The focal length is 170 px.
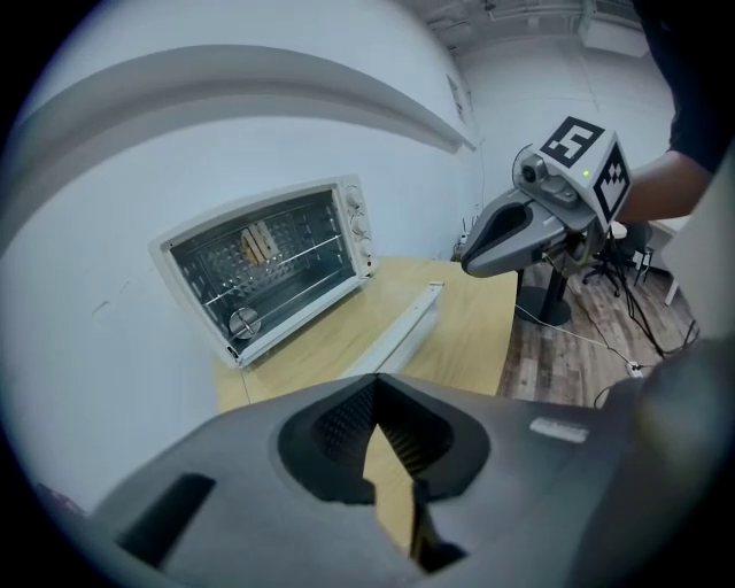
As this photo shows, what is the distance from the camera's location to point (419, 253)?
1212 millimetres

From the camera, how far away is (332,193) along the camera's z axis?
34.2 centimetres

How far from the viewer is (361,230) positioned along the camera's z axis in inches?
15.36

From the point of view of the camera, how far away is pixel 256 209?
0.794 feet

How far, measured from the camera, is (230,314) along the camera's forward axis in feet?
0.994

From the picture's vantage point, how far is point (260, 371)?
0.864 feet

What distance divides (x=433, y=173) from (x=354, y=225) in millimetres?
1256

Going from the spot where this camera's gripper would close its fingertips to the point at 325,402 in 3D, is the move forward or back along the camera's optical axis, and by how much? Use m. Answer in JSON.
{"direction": "back", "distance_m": 0.040}

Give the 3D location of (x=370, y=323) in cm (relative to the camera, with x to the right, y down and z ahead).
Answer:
(-0.3, 6.0, 32.3)

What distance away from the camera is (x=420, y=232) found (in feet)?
3.867

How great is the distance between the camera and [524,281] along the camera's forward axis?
4.715ft

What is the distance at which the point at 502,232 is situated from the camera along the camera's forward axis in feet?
0.567

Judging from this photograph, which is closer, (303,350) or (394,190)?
(303,350)

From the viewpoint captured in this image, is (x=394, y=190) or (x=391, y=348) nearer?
(x=391, y=348)

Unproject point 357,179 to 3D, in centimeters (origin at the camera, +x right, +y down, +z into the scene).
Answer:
(-3.4, -26.4, 36.6)

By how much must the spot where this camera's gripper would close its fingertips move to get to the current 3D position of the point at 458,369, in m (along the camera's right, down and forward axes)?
(0.106, 0.049, 0.093)

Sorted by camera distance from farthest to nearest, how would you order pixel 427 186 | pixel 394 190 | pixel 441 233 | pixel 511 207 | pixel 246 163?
pixel 441 233 > pixel 427 186 > pixel 394 190 > pixel 246 163 > pixel 511 207

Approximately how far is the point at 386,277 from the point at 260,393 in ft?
1.261

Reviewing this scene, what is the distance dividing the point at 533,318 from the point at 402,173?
1476mm

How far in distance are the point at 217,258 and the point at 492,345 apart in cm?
63.6

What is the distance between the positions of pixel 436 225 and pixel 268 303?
4.502 ft

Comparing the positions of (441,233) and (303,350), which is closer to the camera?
(303,350)

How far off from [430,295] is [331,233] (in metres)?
0.288

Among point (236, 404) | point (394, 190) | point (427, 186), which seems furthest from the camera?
point (427, 186)

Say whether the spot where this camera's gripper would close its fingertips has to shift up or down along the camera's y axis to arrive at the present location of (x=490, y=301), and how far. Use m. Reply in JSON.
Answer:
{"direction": "up", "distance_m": 0.034}

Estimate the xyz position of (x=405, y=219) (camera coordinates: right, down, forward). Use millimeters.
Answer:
(210, -446, 1021)

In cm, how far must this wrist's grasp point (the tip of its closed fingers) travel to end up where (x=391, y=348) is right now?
9.4
